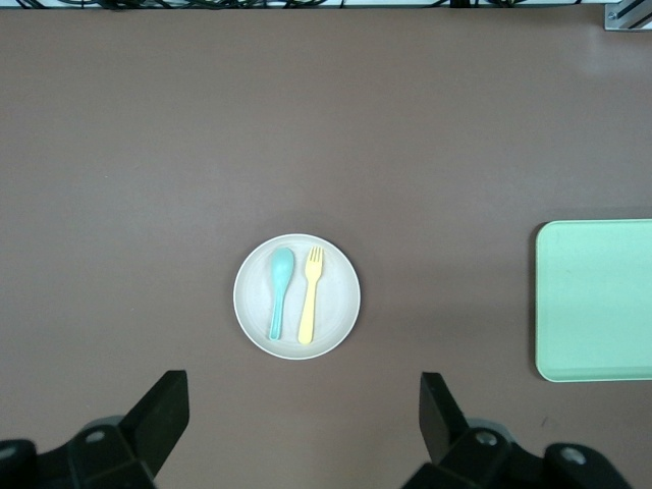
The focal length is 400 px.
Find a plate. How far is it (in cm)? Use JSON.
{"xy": [341, 296], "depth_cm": 64.1}
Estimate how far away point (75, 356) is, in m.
0.644
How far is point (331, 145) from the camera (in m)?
0.644
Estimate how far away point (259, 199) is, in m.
0.645
